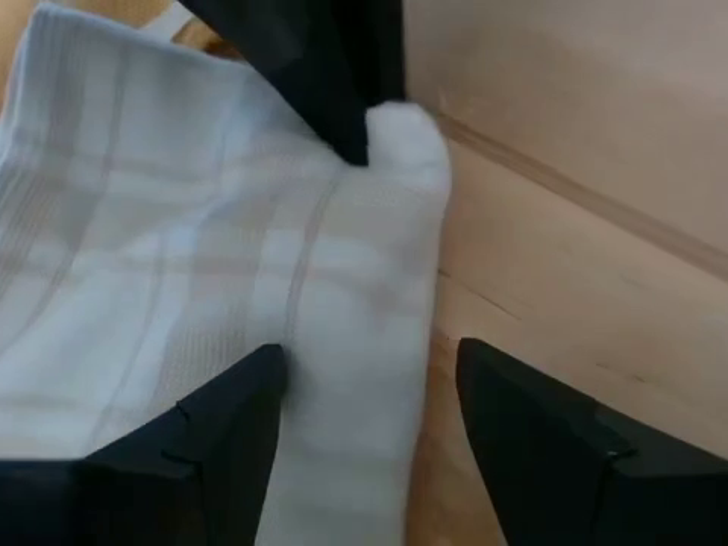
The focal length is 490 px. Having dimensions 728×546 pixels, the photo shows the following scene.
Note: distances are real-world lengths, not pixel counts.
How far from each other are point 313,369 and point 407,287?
3.1cm

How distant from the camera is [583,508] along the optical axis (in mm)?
67

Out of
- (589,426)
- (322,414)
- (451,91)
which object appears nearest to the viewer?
(589,426)

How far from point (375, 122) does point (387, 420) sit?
0.079 m

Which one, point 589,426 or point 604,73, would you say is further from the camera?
point 604,73

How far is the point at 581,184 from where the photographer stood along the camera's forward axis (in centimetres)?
13.4

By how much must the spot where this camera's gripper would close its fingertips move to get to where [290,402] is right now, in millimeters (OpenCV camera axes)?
(-21, 11, 8)

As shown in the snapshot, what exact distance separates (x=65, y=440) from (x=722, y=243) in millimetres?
170

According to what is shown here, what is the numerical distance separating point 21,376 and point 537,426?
0.135 meters

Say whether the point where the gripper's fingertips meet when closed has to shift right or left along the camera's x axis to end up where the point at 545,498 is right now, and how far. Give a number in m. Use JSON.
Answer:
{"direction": "right", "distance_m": 0.025}

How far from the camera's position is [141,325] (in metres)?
0.131

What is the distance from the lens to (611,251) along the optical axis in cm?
12.6

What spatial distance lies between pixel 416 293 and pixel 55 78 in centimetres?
12.4

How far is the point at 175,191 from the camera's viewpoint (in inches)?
5.77

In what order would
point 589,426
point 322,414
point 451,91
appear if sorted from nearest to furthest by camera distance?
point 589,426 < point 322,414 < point 451,91

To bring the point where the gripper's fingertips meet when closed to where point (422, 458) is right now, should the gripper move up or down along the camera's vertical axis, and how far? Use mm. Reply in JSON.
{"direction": "down", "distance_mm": 27}

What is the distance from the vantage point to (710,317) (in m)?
0.114

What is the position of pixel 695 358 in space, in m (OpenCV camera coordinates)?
(0.073, 0.019, 0.113)

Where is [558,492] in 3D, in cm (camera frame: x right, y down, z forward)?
(2.8, 3.2, 7.2)

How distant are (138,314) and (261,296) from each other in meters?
0.037

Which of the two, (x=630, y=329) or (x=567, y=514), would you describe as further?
(x=630, y=329)

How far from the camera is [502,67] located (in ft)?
0.504

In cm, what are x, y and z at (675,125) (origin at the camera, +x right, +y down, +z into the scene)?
(8.0, -3.8, 13.1)

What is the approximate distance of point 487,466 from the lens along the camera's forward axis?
9.6 centimetres

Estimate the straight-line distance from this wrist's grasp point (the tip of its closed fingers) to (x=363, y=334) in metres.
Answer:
0.012

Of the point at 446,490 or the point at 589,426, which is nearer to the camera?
the point at 589,426

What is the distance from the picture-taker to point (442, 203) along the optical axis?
13.4 cm
